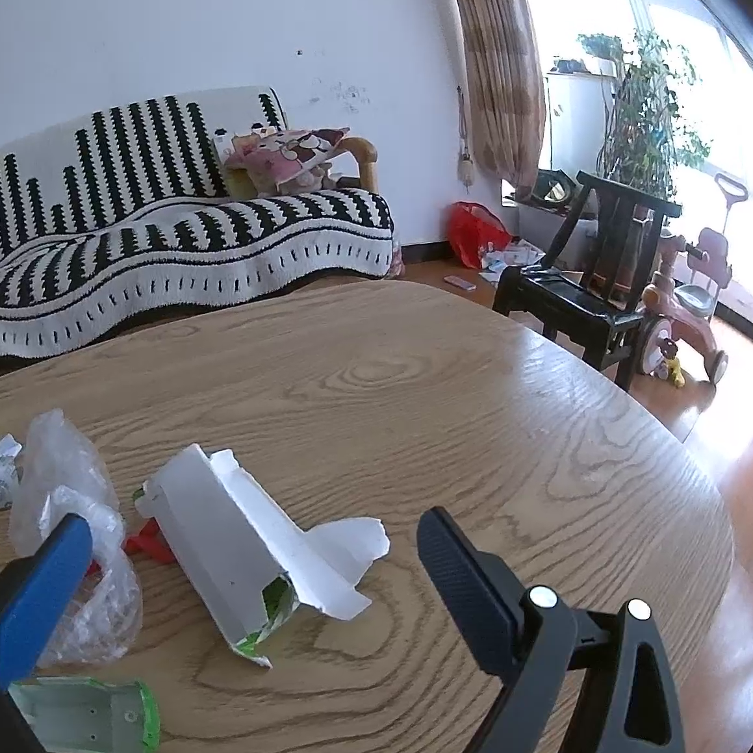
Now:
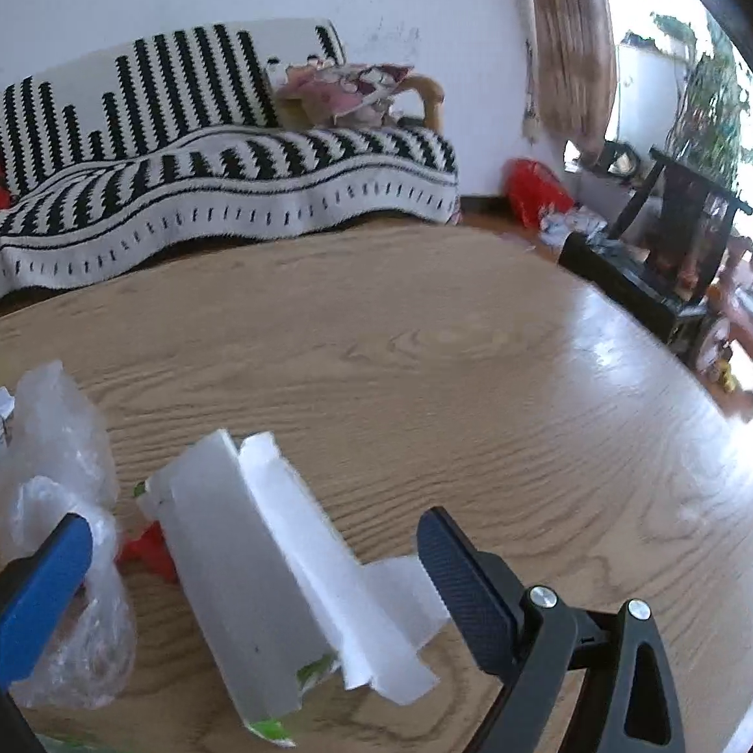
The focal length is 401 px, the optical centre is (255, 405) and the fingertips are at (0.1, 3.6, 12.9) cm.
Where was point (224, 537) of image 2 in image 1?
[205, 517]
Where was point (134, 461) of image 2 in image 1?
[127, 484]
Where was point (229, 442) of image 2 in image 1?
[201, 452]
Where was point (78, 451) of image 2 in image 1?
[90, 467]
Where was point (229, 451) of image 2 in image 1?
[202, 457]
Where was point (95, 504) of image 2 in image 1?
[106, 504]
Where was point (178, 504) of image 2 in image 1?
[168, 496]
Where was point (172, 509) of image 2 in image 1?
[164, 501]
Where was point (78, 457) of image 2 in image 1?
[90, 471]
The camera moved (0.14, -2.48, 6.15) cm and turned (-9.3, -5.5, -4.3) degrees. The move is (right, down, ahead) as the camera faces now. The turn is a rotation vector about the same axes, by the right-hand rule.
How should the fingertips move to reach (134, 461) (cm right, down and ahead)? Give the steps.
In image 1: (127, 484)
Lens distortion: small
With the camera's turn undone = (127, 484) rotated by (9.3, 5.5, 4.3) degrees = (167, 409)
Disparity in y = 409 - 461 = -52 px
Pixels from centre = 409 - 405 = 4 px
Depth = (focal length * move down - pixels from centre * move ahead) / disparity = (401 * (-2.48) - 4 * 6.15) / (-52) = (-994.48 - 24.6) / (-52) = -1019.08 / (-52) = 19.6 cm
Right of the camera ≈ -6.2 cm
Down from the camera ≈ 2.8 cm
From the fingertips = (right, down, depth) - fingertips = (-6.2, 2.8, 19.6) - (0.1, 3.6, 12.9) = (-6.3, -0.8, 6.7) cm
Would closing now pinch that exact spot? no
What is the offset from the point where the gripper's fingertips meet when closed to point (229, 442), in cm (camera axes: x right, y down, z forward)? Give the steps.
In image 1: (201, 452)
Lens distortion: small
With the camera's turn undone = (201, 452) rotated by (9.3, 5.5, 4.3) degrees = (239, 384)
Disparity in y = 384 - 442 = -58 px
Pixels from centre = 384 - 405 = -21 px
Depth = (focal length * move down - pixels from centre * move ahead) / disparity = (401 * (-2.48) - (-21) * 6.15) / (-58) = (-994.48 - (-129.15)) / (-58) = -865.33 / (-58) = 14.9 cm
Right of the camera = (x - centre x) * depth / focal length = (229 - 255) * 14.9 / 401 = -1.0 cm
Down from the camera = (y - centre y) * depth / focal length = (442 - 405) * 14.9 / 401 = 1.4 cm
From the fingertips = (right, down, depth) - fingertips = (-1.0, 1.4, 14.9) - (0.1, 3.6, 12.9) = (-1.1, -2.2, 2.0) cm
Would closing now pinch that exact spot? no
